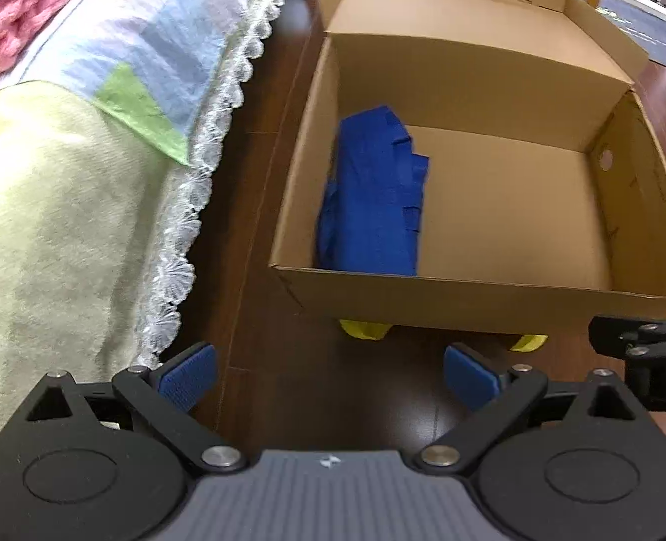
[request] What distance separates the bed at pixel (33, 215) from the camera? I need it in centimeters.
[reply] approx. 16.6 cm
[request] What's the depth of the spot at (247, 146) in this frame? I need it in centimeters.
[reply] approx. 56.7 cm
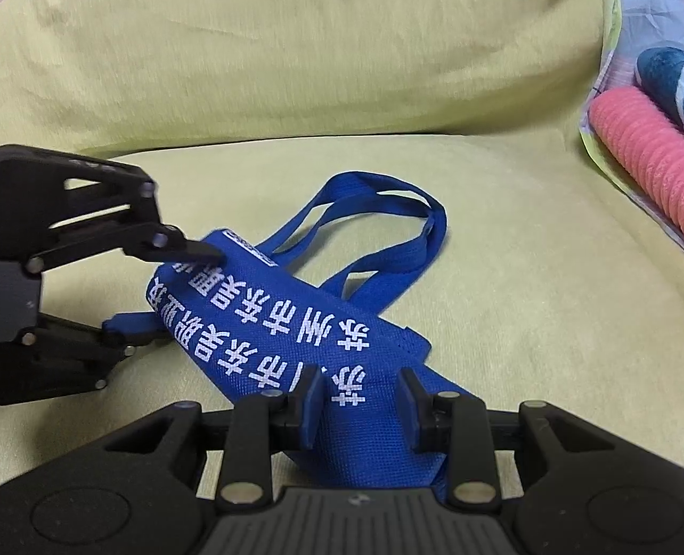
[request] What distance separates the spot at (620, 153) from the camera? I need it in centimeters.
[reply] approx. 36.6 cm
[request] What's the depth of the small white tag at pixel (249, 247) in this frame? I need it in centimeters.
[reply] approx. 22.5 cm
